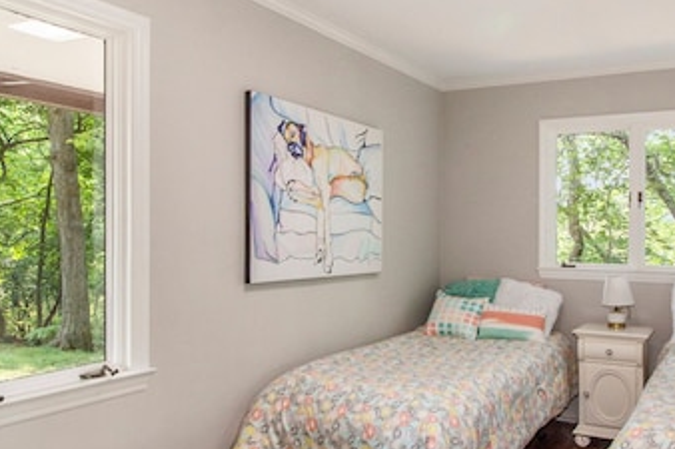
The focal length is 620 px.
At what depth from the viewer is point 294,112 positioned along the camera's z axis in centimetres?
326

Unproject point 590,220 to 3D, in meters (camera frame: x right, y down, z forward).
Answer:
(1.78, -0.03, 4.12)

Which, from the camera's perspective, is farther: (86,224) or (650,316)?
(650,316)

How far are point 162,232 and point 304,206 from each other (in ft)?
2.79

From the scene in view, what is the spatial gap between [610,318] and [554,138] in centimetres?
135

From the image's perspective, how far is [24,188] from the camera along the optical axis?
237 centimetres

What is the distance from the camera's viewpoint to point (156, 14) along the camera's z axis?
265cm

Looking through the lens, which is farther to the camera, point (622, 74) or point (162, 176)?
point (622, 74)

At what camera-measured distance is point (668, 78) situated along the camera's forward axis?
381 centimetres

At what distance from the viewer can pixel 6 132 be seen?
7.64 ft

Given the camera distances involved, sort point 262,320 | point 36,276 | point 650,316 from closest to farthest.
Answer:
point 36,276
point 262,320
point 650,316

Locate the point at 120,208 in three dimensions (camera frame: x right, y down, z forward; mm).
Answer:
(-808, -56, 2566)

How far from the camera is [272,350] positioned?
10.3 feet

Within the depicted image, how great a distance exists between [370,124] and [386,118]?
21 centimetres

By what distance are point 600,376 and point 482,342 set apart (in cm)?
77

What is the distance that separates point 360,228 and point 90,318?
1639 millimetres

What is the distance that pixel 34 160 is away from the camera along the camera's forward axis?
2.40m

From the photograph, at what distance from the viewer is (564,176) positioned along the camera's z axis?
167 inches

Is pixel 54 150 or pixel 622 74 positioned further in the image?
pixel 622 74

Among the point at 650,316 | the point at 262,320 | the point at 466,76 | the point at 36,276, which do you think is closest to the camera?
the point at 36,276

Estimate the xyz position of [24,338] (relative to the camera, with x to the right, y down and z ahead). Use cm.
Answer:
(-104, 40, 233)

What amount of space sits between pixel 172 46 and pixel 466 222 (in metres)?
2.57

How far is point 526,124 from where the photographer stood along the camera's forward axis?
4331 mm
